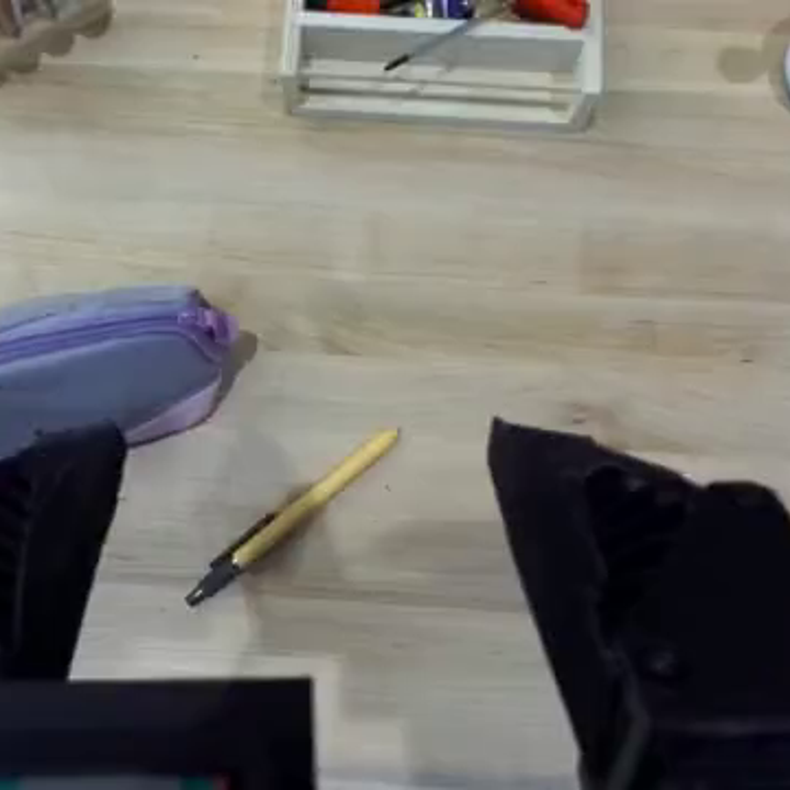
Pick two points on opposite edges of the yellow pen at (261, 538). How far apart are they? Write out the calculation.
Actual span ≈ 14.5 cm
Edges: (187, 598), (396, 431)
Apparent span = √((396 − 187)² + (598 − 431)²) = 268 px
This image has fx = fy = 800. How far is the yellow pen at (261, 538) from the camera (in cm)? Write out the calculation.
Distance from the camera = focal length × actual span / apparent span = 800 × 14.5 / 268 = 43.3 cm
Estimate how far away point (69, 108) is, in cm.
50.9
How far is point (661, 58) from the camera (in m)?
0.503
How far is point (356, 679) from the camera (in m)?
0.422
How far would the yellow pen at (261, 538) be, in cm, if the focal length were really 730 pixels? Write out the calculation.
Distance from the camera = focal length × actual span / apparent span = 730 × 14.5 / 268 = 39.5 cm
